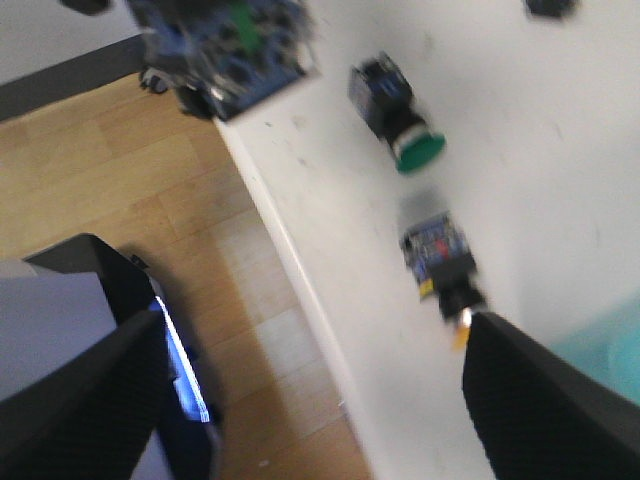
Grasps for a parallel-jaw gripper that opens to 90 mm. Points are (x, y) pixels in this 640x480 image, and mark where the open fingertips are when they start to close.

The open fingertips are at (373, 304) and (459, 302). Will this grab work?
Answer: No

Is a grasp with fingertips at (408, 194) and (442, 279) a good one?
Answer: No

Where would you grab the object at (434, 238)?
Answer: [[402, 296], [480, 273]]

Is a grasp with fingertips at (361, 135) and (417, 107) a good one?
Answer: Yes

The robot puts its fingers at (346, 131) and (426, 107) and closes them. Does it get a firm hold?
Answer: Yes

